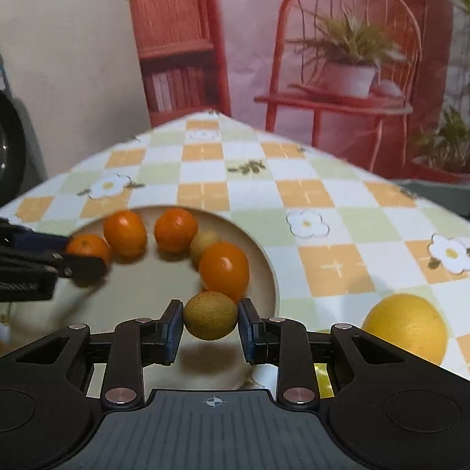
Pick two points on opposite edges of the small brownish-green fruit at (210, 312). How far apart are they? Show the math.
Actual span ~ 2.3 cm
Edge pixels: (210, 291), (210, 340)
Apparent span = 340 - 291 = 49 px
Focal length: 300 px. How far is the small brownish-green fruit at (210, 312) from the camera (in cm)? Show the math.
Distance = focal length * actual span / apparent span = 300 * 2.3 / 49 = 14.1 cm
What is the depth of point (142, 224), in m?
0.251
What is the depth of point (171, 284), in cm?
22.9
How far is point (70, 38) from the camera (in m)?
0.831
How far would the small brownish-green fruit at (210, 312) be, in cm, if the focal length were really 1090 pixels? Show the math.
Distance = focal length * actual span / apparent span = 1090 * 2.3 / 49 = 51.2 cm
